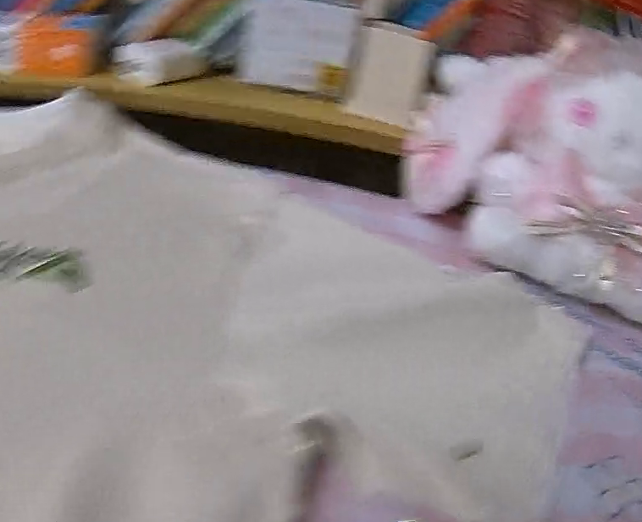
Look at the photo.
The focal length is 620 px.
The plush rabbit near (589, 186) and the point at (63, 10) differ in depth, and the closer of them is the plush rabbit near (589, 186).
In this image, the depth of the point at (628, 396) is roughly 34 cm.
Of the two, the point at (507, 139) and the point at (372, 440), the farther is the point at (507, 139).
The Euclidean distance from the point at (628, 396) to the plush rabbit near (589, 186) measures 13 cm.
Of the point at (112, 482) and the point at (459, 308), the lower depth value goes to the point at (112, 482).
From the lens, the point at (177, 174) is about 41 cm away.
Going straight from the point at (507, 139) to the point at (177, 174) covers 22 cm.
